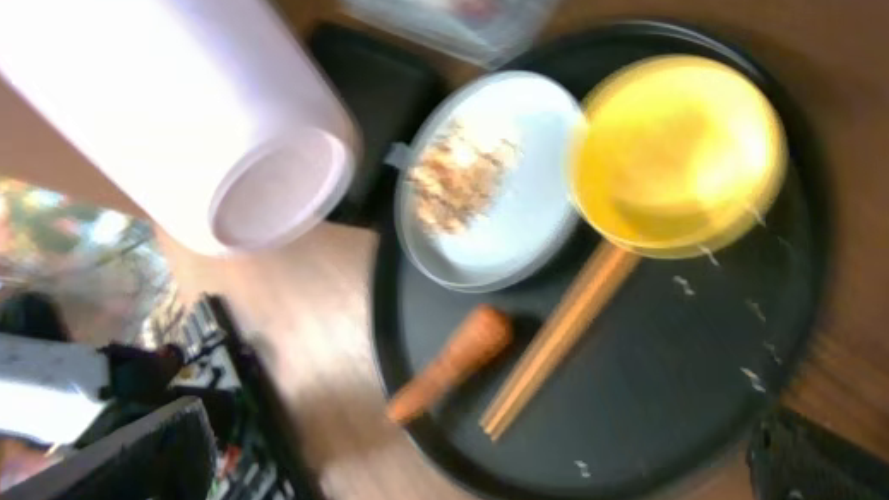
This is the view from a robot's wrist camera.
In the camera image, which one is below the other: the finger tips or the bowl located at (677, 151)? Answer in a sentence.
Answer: In the camera image, the finger tips are below the bowl located at (677, 151).
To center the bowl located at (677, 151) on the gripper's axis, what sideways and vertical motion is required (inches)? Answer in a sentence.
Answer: To center the bowl located at (677, 151) on the tool axis, the gripper moves 5.3in right and 1.5in down.
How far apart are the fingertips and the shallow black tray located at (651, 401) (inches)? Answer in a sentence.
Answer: The shallow black tray located at (651, 401) sits 11.0in from the gripper's fingertips.
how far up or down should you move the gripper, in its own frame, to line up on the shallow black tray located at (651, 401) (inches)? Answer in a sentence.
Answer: In the tool frame, the vertical correction needed to align with the shallow black tray located at (651, 401) is 6.6in down.
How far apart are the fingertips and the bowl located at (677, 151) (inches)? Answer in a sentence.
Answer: The bowl located at (677, 151) sits 12.7in from the gripper's fingertips.
